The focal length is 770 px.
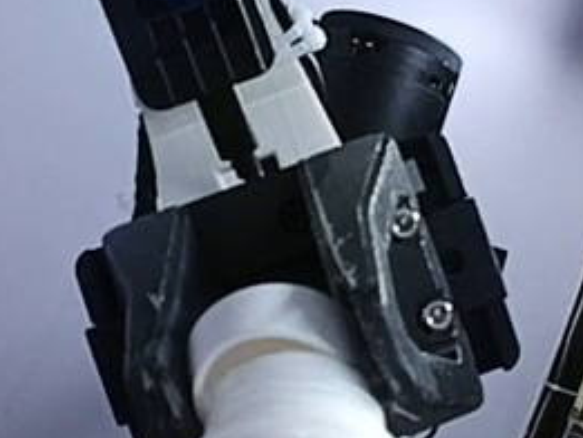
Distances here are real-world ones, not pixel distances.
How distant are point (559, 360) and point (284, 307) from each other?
2.573ft

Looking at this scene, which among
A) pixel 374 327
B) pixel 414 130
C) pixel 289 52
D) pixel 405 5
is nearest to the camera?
pixel 374 327

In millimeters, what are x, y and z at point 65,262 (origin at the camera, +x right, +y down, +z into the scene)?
(-232, 46, 767)

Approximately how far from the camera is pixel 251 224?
17.6 cm

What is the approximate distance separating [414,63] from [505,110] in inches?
23.13

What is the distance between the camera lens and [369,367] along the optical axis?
0.107m

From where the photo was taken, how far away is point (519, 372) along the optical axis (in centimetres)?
82.0

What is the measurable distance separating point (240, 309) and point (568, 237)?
77.5cm

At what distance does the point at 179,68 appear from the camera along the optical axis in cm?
17.5

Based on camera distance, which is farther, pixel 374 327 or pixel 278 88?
pixel 278 88

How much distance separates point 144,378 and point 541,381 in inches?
31.20

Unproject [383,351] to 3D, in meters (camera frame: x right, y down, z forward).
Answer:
(0.012, 0.018, 0.103)

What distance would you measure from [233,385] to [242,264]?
0.241 feet

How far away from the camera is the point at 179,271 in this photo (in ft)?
0.448

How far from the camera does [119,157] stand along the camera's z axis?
0.769m

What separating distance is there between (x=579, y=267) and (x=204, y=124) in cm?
72.6

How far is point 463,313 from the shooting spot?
0.619 ft

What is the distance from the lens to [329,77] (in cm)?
25.8

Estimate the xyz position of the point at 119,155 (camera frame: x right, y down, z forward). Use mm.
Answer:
(-176, -64, 769)

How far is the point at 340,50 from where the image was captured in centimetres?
25.7

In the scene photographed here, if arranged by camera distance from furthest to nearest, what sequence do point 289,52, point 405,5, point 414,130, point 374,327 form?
point 405,5 → point 414,130 → point 289,52 → point 374,327
